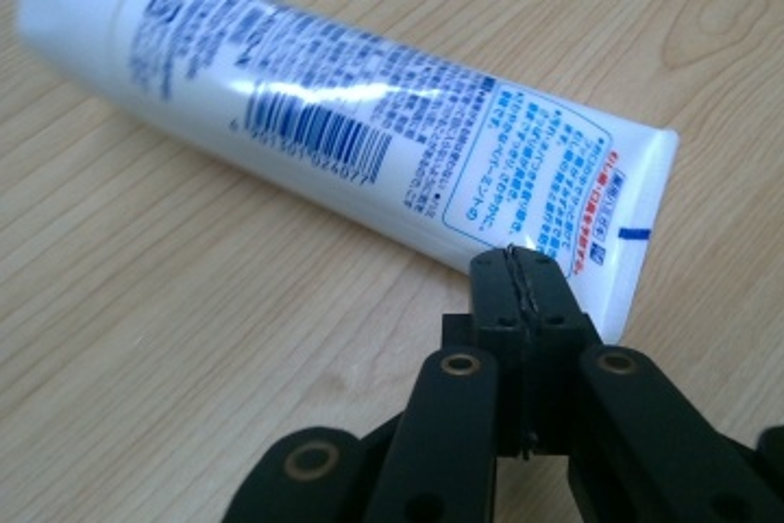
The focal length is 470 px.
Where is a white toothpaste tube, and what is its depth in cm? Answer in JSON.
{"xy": [471, 164], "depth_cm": 10.5}
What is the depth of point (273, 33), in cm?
10.6
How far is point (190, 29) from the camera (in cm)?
10.5
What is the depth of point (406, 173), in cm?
10.6
